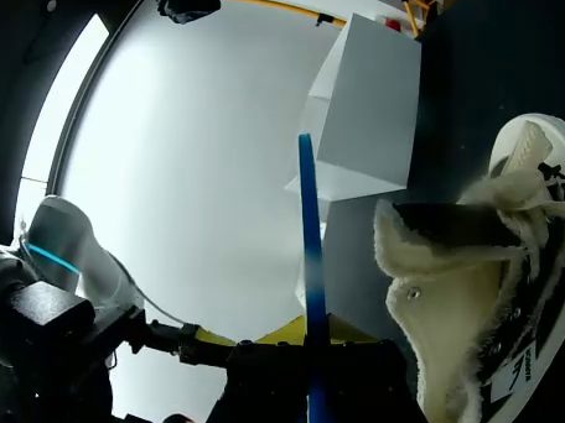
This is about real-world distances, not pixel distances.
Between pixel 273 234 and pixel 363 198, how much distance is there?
3.689ft

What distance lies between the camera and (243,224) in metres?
1.575

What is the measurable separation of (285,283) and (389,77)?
1.417m

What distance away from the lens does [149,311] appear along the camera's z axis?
1.436 metres

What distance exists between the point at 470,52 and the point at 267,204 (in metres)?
1.410

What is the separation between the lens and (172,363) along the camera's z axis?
141.8 centimetres

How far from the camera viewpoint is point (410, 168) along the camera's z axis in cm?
34.7

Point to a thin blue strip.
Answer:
(309,240)

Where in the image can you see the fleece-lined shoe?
(477, 301)

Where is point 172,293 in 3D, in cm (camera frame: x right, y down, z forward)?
(-71.2, 50.7, 150.9)

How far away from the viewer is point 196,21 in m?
1.545

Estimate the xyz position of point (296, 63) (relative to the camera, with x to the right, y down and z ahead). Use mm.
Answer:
(66, -1013, 1588)

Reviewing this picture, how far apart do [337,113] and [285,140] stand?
1.300 m

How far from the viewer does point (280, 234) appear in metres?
1.592

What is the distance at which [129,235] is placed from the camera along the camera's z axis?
4.889 feet

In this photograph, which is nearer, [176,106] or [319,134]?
[319,134]

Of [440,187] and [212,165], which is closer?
[440,187]

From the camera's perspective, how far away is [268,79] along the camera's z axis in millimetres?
1580
